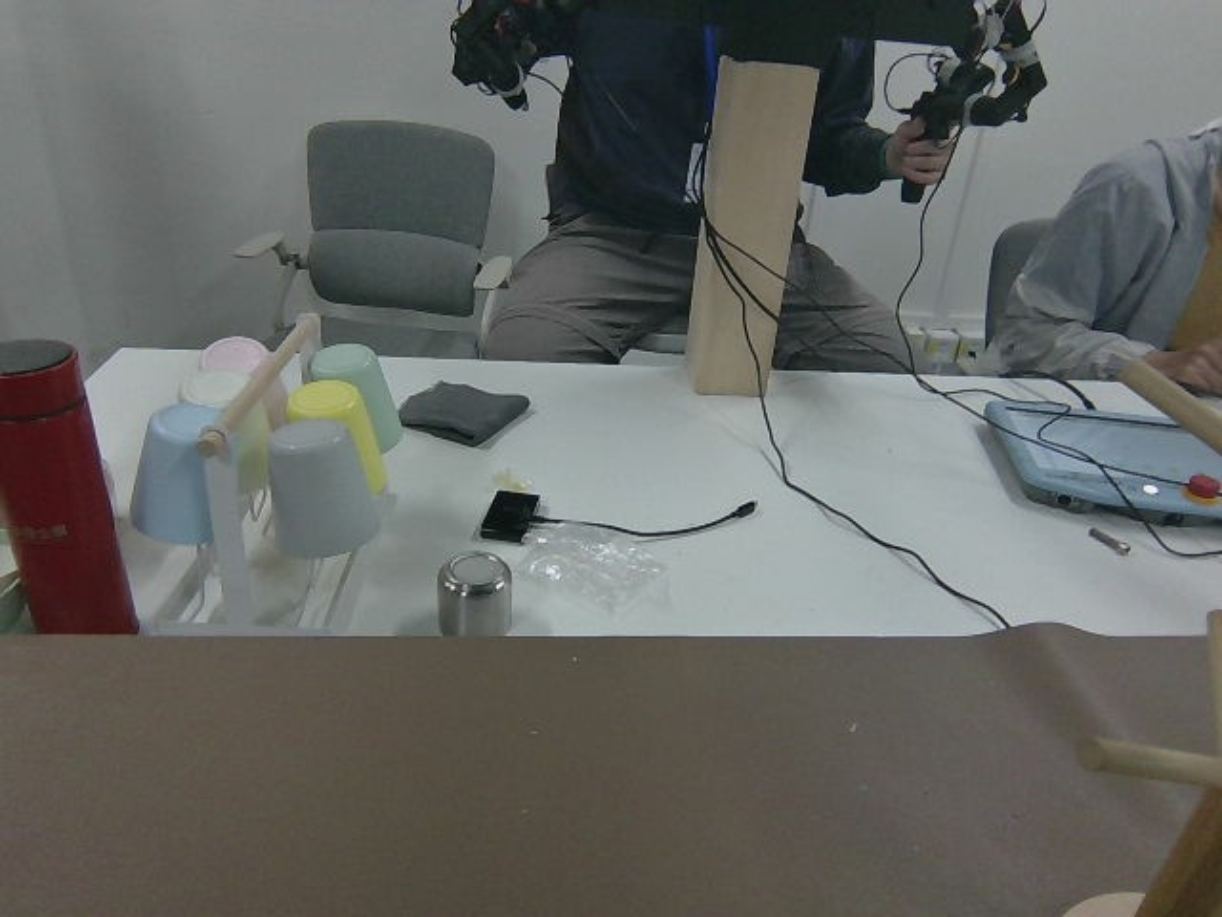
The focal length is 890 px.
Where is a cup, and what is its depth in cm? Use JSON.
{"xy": [354, 363], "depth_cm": 73.5}
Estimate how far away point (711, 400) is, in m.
1.132
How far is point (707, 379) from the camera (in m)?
1.143
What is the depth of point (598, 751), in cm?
46.3
